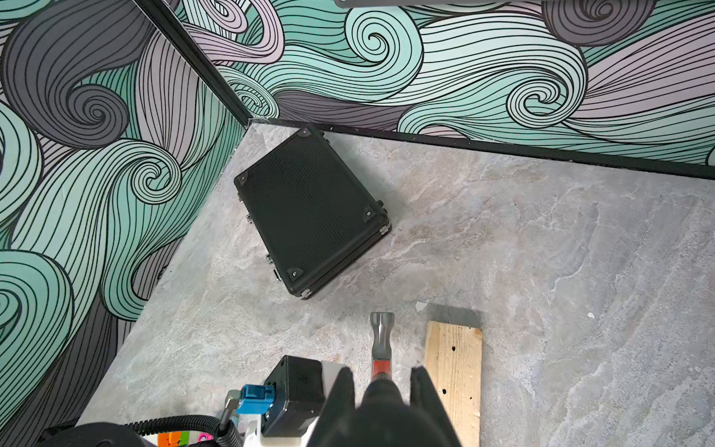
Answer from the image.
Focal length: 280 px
Q1. Check whether the distance from the camera to point 67,263 is below 100 centimetres. Reply YES or NO.
A1. YES

Q2. Is point 348,410 out past 4 centimetres from the camera? Reply YES or NO.
A2. YES

Q3. What distance separates point 541,49 from the camera?
A3. 40.5 centimetres

Q4. Please tell me the depth of point 153,399 as seen from the camera.
A4. 54.1 centimetres

Q5. Distance of point 352,60 relative to point 692,190?
A5. 61.7 centimetres

